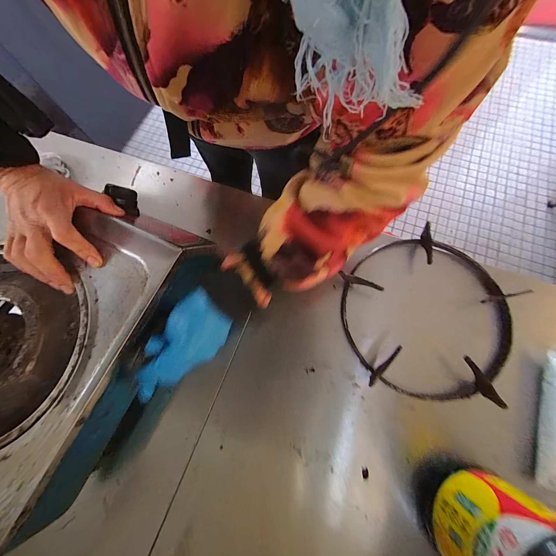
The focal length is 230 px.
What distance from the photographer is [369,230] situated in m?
0.237

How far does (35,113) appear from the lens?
273 millimetres

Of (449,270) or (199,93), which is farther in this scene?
(449,270)

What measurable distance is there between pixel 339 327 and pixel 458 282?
0.203 m

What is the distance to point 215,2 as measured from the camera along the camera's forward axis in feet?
0.406

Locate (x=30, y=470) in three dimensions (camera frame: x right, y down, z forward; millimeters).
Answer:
(-226, 176, 213)

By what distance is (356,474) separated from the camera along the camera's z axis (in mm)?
289

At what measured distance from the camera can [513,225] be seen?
109.5 centimetres

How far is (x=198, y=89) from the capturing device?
18.9 centimetres

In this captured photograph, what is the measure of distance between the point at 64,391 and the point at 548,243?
1.589 metres

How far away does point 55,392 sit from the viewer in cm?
23.6

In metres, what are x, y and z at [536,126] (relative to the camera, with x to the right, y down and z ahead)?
(1.393, -0.815, 1.261)

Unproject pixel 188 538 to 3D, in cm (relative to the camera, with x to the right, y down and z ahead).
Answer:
(-11.0, 31.8, 28.5)

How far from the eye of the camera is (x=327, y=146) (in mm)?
257

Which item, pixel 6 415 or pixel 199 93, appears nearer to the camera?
pixel 199 93

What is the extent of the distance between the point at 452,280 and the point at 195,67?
0.423 meters

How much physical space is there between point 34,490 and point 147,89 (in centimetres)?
36.9

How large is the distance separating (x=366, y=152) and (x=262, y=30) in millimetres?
108

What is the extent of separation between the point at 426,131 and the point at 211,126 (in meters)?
0.291

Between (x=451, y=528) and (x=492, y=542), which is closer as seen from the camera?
(x=492, y=542)

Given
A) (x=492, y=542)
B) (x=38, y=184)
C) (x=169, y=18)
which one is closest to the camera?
(x=169, y=18)

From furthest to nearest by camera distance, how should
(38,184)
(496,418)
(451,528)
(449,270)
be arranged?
(449,270) > (496,418) > (38,184) > (451,528)

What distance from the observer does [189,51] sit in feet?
0.505
